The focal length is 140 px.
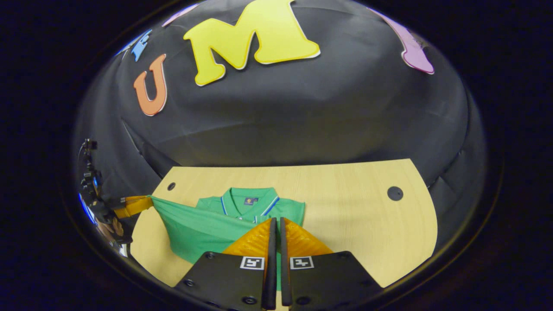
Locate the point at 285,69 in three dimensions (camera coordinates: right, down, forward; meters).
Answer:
(0.020, -0.230, 0.254)

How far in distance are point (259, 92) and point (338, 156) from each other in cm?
31.3

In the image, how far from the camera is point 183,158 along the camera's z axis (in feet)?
1.830

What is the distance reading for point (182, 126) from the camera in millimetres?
418

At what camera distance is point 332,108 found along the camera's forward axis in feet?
0.978

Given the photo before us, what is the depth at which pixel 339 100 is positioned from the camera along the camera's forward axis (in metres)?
0.278

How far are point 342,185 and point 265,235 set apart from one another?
1.064ft

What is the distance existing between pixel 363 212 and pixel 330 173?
17.5 cm

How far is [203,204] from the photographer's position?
0.385 metres

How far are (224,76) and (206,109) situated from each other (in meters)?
0.131

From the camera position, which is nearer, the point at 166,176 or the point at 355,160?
the point at 355,160

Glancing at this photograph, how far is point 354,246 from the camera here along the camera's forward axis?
8.24 inches

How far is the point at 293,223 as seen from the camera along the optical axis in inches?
4.97

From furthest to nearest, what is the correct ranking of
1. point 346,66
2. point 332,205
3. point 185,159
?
point 185,159, point 332,205, point 346,66

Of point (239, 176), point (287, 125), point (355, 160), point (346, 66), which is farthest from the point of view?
point (239, 176)

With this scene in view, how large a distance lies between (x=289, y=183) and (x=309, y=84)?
311 millimetres

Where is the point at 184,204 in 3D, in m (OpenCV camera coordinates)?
(-0.341, 0.188, 0.403)

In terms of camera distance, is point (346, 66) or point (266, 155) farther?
point (266, 155)

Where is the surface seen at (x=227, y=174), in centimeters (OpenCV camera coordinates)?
(-18.8, 6.7, 50.0)

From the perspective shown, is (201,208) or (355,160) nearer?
(201,208)

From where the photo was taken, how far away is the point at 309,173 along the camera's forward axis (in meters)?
0.427

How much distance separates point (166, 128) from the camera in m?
0.432

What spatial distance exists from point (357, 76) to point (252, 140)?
1.184 ft
